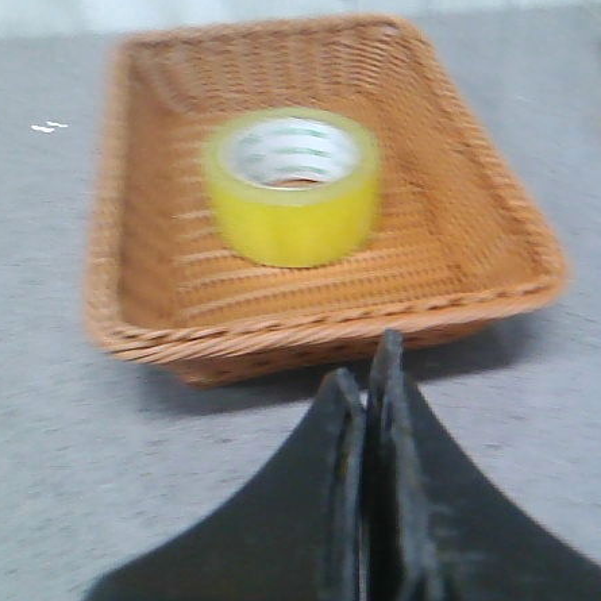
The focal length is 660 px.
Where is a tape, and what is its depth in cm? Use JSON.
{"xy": [295, 170], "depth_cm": 46.4}
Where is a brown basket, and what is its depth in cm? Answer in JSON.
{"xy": [462, 253], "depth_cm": 41.5}
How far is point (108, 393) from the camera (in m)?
0.354
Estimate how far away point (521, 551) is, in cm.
6.6
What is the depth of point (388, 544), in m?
0.081
